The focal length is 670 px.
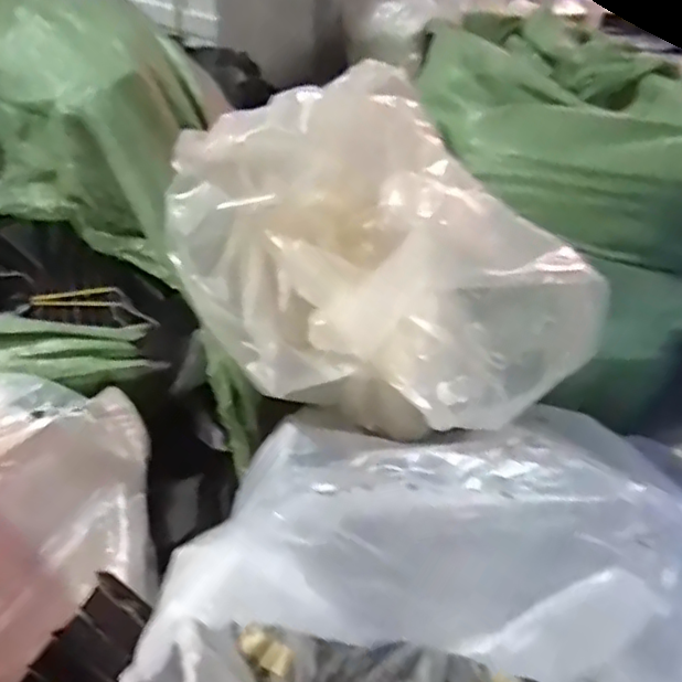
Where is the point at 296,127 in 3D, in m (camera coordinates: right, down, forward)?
(-0.033, -0.159, 0.503)

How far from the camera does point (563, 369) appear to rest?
46.7cm

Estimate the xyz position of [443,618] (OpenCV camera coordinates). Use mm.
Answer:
(65, 177, 430)

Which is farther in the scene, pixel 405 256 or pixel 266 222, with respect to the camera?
pixel 266 222

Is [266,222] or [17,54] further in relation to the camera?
[17,54]

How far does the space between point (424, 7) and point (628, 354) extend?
3.123 ft

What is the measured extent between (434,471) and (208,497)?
0.225 m

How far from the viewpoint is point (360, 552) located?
407mm

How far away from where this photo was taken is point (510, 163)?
66.3 cm

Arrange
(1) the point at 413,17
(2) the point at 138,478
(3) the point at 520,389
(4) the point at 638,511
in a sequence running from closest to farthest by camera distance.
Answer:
1. (4) the point at 638,511
2. (3) the point at 520,389
3. (2) the point at 138,478
4. (1) the point at 413,17

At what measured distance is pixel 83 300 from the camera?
2.167 ft

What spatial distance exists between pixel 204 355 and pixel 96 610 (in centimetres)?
23.7

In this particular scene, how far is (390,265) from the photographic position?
1.501 ft

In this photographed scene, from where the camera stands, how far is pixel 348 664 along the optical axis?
0.509 metres

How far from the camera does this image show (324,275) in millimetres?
564

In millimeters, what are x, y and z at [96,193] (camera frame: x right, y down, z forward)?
(-228, -137, 628)

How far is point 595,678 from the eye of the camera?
47.4 centimetres

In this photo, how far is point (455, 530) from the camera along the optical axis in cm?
41.4

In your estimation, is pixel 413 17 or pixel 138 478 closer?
pixel 138 478

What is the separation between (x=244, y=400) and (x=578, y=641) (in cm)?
33.2

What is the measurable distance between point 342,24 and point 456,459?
128.9 centimetres

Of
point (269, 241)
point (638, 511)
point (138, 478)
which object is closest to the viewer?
point (638, 511)

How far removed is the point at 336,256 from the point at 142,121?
0.698 ft
